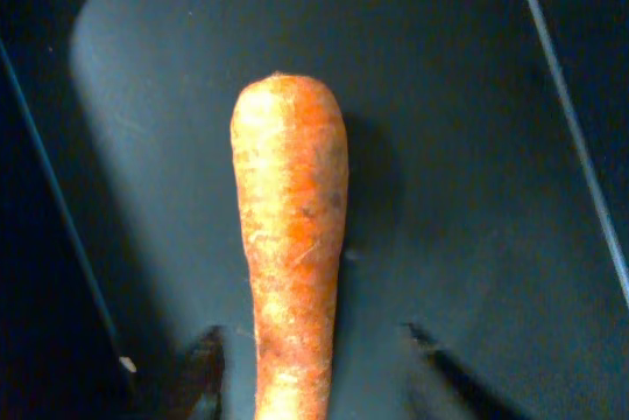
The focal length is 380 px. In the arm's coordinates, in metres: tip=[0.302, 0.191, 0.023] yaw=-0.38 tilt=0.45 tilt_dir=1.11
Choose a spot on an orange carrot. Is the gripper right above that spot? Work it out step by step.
Orange carrot: pixel (288, 133)
Where the gripper would land: (311, 330)
Offset right in the image ≈ -0.006 m
Offset up in the image ≈ 0.053 m
Image right, in the arm's axes = (cos(yaw), sin(yaw)) = (cos(-0.38), sin(-0.38)) = (0.929, -0.371)
Image up, in the arm's axes = (-sin(yaw), cos(yaw)) = (0.371, 0.929)
Move = offset right × image right + offset up × image up = -0.006 × (0.929, -0.371) + 0.053 × (0.371, 0.929) = (0.014, 0.051) m
New position = tip + move = (0.302, 0.191) + (0.014, 0.051) = (0.316, 0.242) m
Distance to move = √(0.014² + 0.051²) = 0.053 m
Lined up (within 0.02 m)? 0.053 ≥ 0.02, so no
